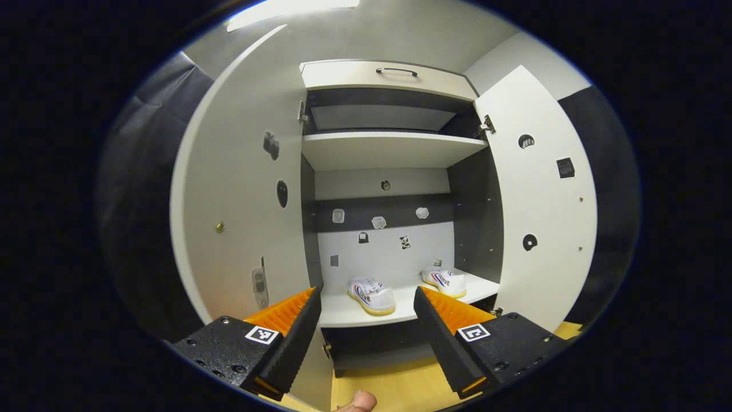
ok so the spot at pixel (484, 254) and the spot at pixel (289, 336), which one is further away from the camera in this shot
the spot at pixel (484, 254)

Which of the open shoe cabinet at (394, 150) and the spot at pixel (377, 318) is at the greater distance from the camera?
the open shoe cabinet at (394, 150)

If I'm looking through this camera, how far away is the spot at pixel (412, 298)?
around 41.2 centimeters

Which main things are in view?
A cabinet with its doors open, white shoes, small stickers or patches, and black and orange gripper jaws are in view.

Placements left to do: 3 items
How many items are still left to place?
3 items

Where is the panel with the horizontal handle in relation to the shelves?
It is above the shelves, at the top of the cabinet.

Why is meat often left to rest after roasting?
Resting helps the meat keep more of its juices when it is cut.

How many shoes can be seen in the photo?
There are two shoes.

